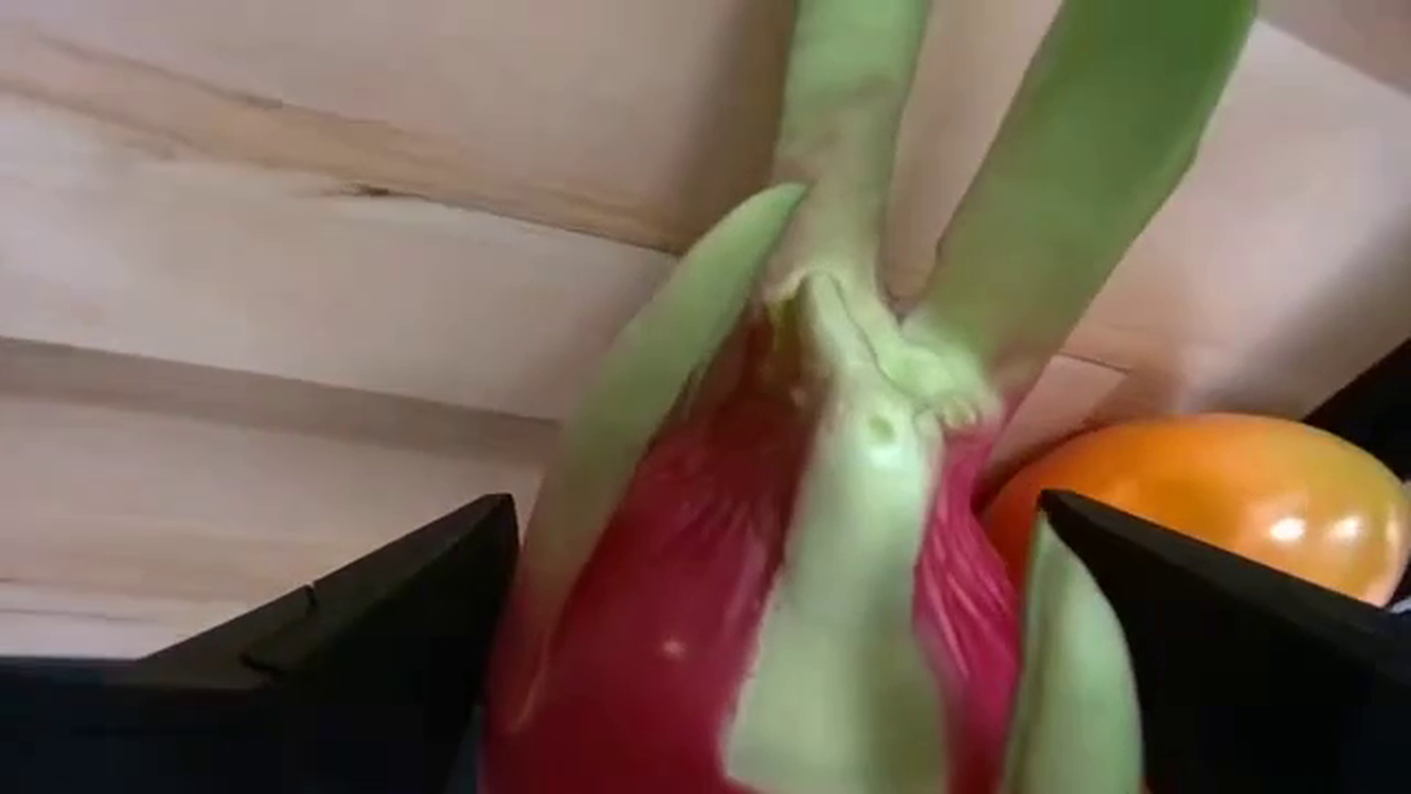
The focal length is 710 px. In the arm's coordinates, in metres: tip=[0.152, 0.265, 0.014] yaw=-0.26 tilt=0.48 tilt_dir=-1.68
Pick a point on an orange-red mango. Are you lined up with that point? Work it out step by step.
Orange-red mango: at (1202, 497)
Spot straight below the gripper: (769, 404)
Gap right in the picture ≈ 0.068 m
Gap up in the picture ≈ -0.003 m
Picture right, in the arm's axes = (cos(yaw), sin(yaw)) = (cos(-0.26), sin(-0.26)) = (0.966, -0.257)
Picture up, in the arm's axes = (-sin(yaw), cos(yaw)) = (0.257, 0.966)
Move = gap right * picture right + gap up * picture up = 0.068 * (0.966, -0.257) + (-0.003) * (0.257, 0.966) = (0.065, -0.020) m
New position = tip + move = (0.152, 0.265) + (0.065, -0.020) = (0.217, 0.245) m
Length of the move = sqrt(0.065^2 + (-0.020)^2) = 0.068 m
Lined up (within 0.02 m)? 0.068 >= 0.02, so no
